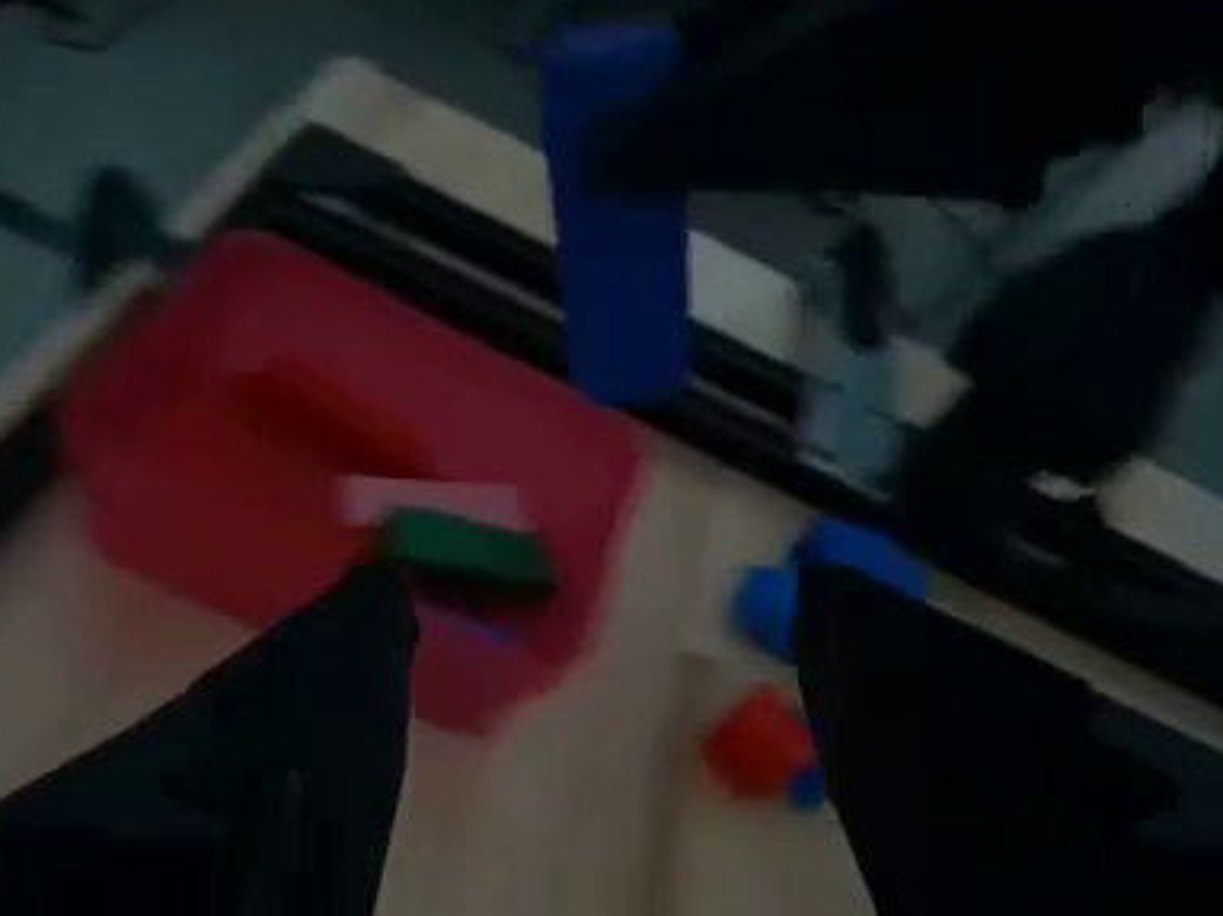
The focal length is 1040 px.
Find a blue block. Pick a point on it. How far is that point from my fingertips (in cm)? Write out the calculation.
Where the fingertips would meet: at (620, 614), depth ≈ 11.0 cm
Blue block: at (605, 68), depth ≈ 18.9 cm
Forward = object depth - fingertip depth = 18.9 - 11.0 = 7.9 cm
Right of the fingertips ≈ 0.5 cm
Down from the fingertips ≈ -8.6 cm
Distance = √(forward² + right² + down²) = √(7.9² + 0.5² + (-8.6)²) = 11.7 cm
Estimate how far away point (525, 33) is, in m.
2.561
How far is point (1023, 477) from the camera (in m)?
0.468
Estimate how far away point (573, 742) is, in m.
0.381
